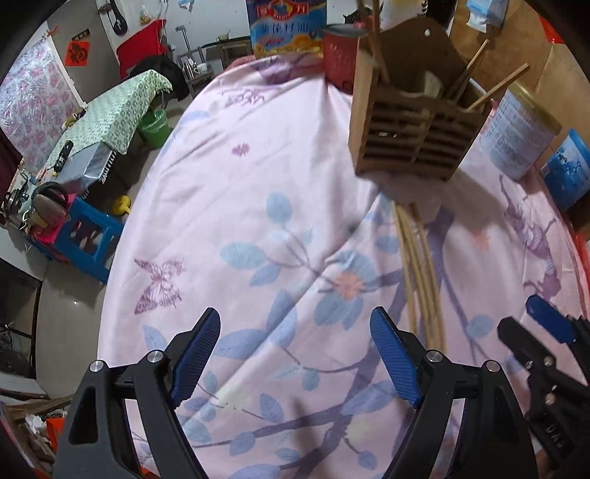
The camera sees pixel (x=479, y=286) at a depth of 19 cm.
The camera is separated from pixel (x=184, y=120) by 31 cm.
By my estimate, pixel (x=320, y=391) is 17 cm from the camera.
Between pixel (x=441, y=283) and pixel (x=169, y=192), the lens is nearest to pixel (x=441, y=283).
The estimated depth of pixel (x=238, y=329) from the camera is 19 cm.
The distance from the camera to pixel (x=360, y=257) is 21 cm.
